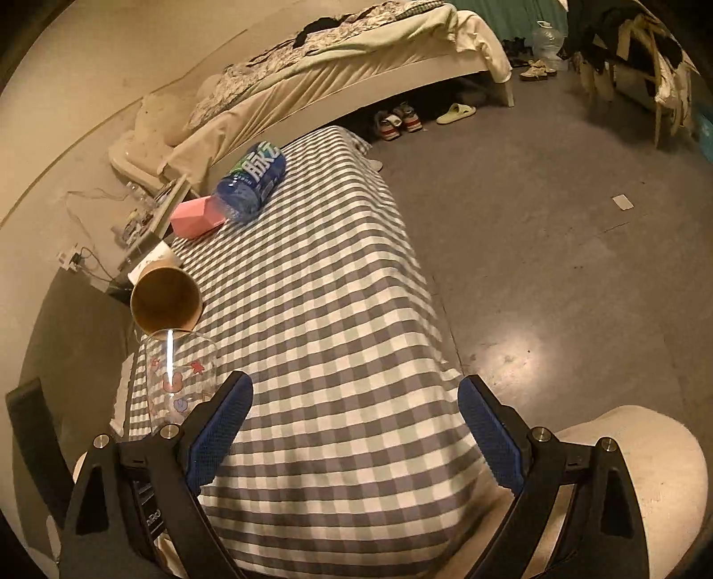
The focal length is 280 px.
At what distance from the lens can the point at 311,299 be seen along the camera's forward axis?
22.4cm

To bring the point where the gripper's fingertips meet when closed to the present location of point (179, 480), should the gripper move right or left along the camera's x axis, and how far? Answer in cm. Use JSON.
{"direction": "left", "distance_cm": 4.7}

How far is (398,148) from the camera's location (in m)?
1.23

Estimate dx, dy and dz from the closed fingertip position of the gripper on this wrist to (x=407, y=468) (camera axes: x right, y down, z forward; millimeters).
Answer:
(27, 58, 1)

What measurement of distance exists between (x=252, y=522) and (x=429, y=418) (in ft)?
0.50

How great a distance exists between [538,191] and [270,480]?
107.6 cm

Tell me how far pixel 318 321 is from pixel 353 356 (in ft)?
0.15

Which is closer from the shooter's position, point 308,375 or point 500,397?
point 308,375

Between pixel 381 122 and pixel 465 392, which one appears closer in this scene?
pixel 465 392

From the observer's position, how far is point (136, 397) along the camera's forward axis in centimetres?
28.0

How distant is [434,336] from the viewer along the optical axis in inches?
7.42

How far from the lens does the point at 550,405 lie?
486mm

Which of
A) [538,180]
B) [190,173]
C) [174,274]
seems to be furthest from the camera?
[190,173]

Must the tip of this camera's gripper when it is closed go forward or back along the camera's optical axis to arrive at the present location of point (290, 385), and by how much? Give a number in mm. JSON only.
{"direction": "forward", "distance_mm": 61}

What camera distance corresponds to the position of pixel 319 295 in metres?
0.22

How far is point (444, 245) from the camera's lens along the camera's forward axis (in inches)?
32.89

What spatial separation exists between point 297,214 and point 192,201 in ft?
0.73

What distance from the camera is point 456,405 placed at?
15.0 centimetres

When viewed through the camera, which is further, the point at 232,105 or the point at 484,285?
the point at 232,105

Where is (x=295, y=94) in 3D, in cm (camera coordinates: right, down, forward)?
(-29.4, -99.0, 103.0)

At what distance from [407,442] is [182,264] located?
42.5cm

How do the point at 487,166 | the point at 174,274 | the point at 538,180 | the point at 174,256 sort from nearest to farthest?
the point at 174,274 → the point at 174,256 → the point at 538,180 → the point at 487,166

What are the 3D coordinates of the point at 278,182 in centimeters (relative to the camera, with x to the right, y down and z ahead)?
(-11.5, -17.2, 36.9)

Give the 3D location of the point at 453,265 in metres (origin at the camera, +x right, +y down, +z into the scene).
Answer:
(0.293, -0.103, 0.786)

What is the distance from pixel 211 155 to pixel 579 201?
1717 millimetres

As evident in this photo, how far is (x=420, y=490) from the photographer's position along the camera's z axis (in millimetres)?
121

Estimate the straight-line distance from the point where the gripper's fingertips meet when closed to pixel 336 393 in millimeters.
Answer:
52
